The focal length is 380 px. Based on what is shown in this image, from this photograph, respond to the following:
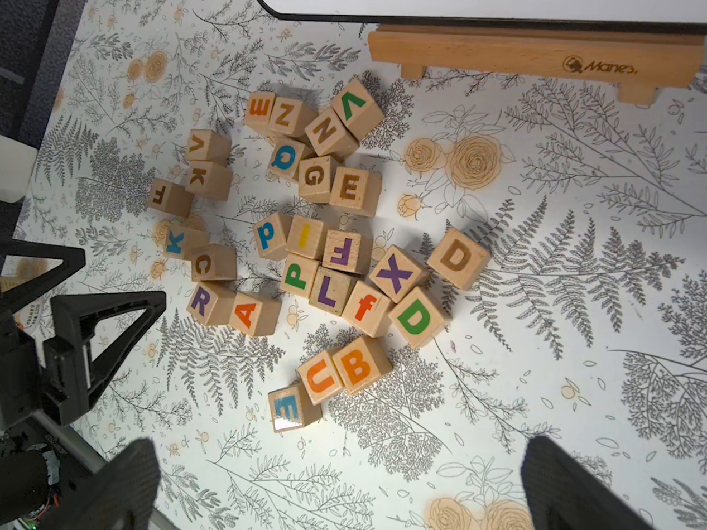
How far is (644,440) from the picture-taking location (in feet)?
0.772

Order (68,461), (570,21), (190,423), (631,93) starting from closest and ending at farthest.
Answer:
(570,21) < (631,93) < (190,423) < (68,461)

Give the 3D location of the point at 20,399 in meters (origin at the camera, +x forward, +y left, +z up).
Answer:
(0.199, 0.182, -0.068)

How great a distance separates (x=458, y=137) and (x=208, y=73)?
0.968 ft

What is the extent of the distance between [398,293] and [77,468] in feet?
1.382

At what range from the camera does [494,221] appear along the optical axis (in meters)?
0.278

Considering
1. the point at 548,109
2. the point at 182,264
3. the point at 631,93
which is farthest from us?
the point at 182,264

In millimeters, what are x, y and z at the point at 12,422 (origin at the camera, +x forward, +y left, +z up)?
(199, 186, -79)

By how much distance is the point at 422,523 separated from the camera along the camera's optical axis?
0.278 metres

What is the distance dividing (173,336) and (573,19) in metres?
0.415

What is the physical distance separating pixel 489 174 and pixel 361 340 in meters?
0.149

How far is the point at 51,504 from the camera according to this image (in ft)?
1.411

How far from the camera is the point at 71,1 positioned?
1.887 ft

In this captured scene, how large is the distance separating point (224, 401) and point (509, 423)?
0.245 m

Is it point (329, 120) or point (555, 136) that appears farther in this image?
point (329, 120)

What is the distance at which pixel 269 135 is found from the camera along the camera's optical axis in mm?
349

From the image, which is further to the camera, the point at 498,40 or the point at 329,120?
the point at 329,120

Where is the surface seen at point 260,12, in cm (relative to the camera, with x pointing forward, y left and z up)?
(38.8, 10.1, 25.5)

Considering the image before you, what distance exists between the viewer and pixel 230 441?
0.348 meters

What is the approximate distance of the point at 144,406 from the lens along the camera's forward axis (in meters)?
0.394

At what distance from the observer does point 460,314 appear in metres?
0.281

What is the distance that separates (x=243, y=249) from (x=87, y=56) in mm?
410

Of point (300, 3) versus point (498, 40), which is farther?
point (300, 3)
